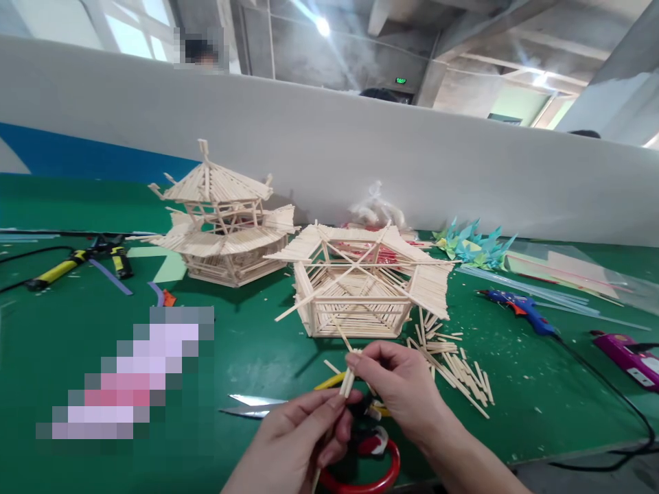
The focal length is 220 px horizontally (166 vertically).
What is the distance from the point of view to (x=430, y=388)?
18.0 cm

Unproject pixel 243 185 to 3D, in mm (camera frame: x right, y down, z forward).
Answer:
(-132, -129, 366)

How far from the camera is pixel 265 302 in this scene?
0.405 m

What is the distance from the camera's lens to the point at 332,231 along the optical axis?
433 mm

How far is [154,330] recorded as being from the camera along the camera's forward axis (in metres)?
0.322

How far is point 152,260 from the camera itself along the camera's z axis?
0.501 meters

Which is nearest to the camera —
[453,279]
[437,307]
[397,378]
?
[397,378]

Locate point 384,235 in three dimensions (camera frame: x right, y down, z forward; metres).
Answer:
(0.109, -0.031, 0.419)

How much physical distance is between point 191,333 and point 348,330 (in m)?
0.230

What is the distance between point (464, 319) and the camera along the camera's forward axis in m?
0.378

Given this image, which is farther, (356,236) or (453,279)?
(453,279)

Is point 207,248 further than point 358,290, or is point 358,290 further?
point 358,290

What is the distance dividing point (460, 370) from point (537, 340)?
7.39 inches

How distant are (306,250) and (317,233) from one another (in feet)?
0.215

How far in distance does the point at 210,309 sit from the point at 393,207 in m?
0.497

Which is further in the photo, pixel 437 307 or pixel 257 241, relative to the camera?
pixel 257 241

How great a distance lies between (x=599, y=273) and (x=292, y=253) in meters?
0.878

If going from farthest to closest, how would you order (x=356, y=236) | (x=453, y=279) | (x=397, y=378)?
(x=453, y=279) → (x=356, y=236) → (x=397, y=378)

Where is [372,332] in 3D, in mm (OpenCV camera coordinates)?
(71, 185, 347)

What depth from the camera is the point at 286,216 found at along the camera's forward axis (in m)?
0.483

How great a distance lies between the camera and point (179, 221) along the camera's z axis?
46.1cm

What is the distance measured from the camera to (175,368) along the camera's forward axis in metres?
0.342

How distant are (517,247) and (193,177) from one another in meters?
0.903
